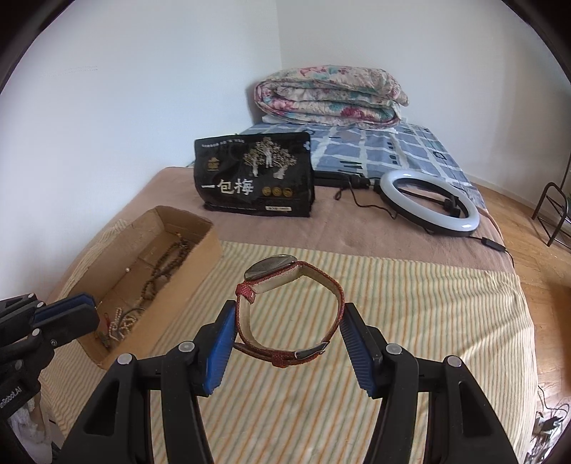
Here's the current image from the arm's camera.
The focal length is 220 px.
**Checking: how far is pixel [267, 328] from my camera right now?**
9.9 in

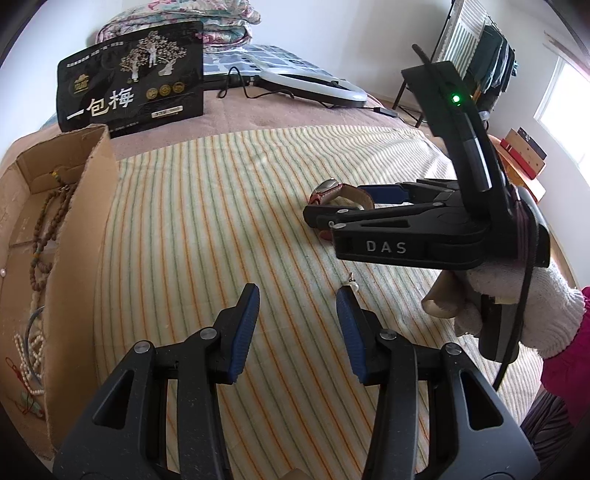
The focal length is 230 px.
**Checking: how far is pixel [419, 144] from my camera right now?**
14.6 in

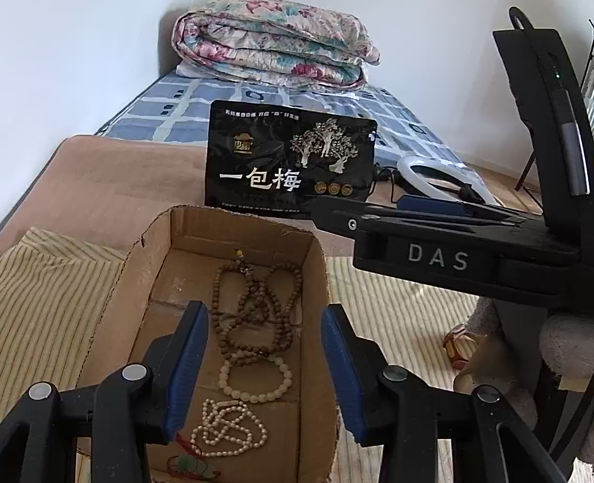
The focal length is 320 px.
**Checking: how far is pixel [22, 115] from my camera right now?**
12.8 in

